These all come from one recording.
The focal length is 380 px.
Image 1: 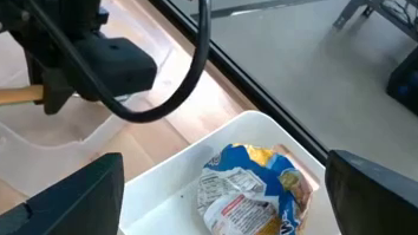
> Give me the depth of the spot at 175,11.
581 mm
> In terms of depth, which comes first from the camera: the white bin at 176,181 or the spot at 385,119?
the white bin at 176,181
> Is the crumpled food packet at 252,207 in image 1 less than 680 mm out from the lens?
yes
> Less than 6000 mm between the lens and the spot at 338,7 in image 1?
yes
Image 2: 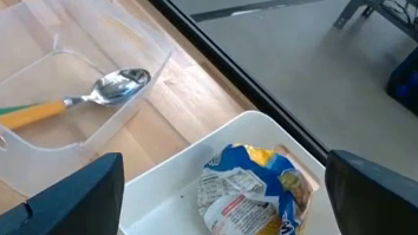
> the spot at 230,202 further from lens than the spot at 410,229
yes
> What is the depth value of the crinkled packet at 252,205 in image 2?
314 mm
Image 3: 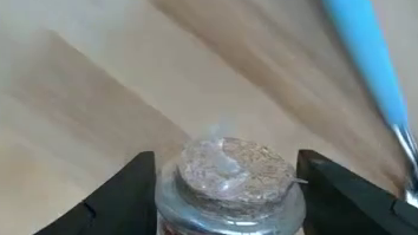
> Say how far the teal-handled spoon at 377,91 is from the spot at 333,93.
17 mm
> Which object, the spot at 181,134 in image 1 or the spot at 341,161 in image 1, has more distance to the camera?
the spot at 181,134 in image 1
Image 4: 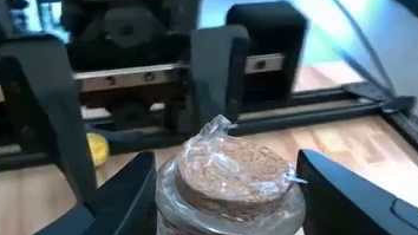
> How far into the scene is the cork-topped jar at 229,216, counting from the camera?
84 mm
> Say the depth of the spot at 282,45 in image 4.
200 mm
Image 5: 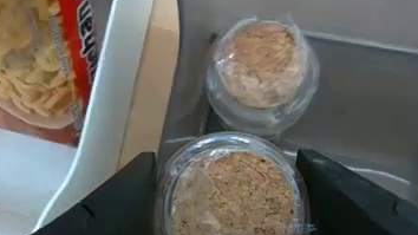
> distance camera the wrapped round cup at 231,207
90 mm
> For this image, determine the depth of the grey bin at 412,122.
179 mm
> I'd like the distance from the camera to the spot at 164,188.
91 mm
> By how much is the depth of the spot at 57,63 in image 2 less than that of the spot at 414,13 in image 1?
2370 mm
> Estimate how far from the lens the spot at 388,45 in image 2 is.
3123 mm
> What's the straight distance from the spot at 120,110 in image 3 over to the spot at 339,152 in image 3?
95 mm
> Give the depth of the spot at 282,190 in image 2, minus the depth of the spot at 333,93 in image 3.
149 mm
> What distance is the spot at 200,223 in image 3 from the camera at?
80 mm
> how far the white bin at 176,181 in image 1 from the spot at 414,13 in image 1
2995 mm
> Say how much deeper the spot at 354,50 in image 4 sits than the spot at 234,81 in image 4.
2548 mm
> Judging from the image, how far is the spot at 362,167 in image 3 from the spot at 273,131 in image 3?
45 mm
